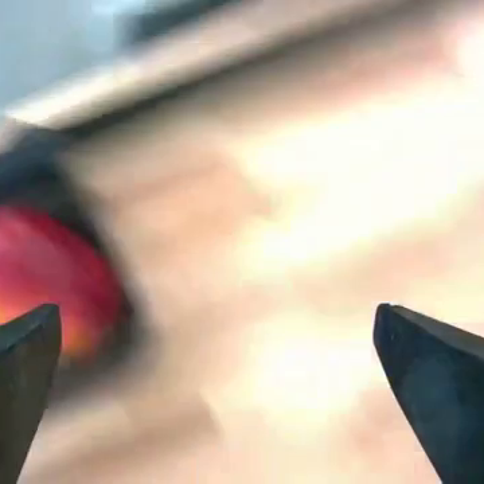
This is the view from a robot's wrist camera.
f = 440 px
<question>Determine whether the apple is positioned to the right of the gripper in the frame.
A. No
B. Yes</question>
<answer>A.</answer>
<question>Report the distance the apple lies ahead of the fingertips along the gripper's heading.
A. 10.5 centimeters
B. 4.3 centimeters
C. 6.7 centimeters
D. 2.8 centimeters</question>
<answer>A.</answer>
